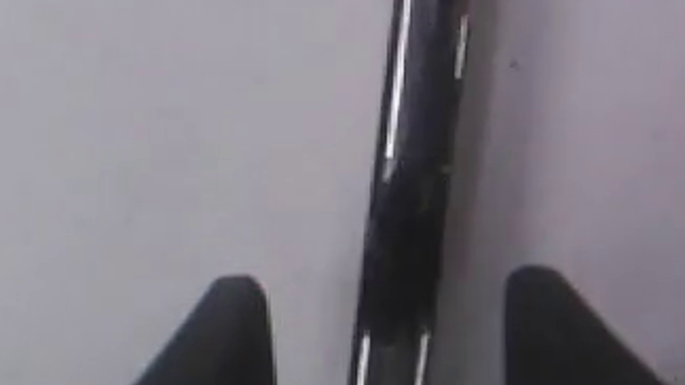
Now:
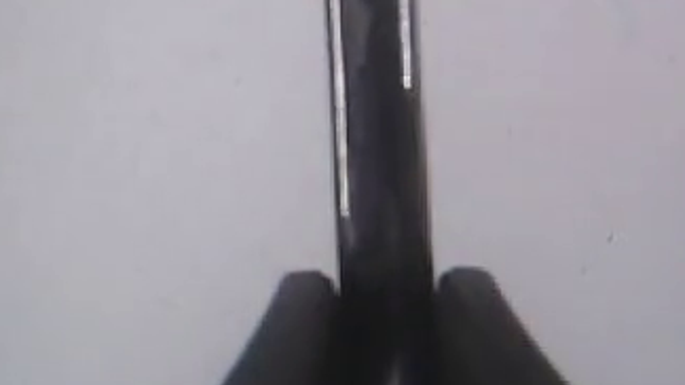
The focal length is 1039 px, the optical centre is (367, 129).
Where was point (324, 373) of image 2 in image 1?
on the gripper
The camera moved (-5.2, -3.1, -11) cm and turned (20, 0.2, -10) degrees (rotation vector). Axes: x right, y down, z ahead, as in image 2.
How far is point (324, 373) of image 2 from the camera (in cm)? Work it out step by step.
Same point in image 1: it moves with the camera, so can't triangulate
Depth by eye: about 10.2 cm
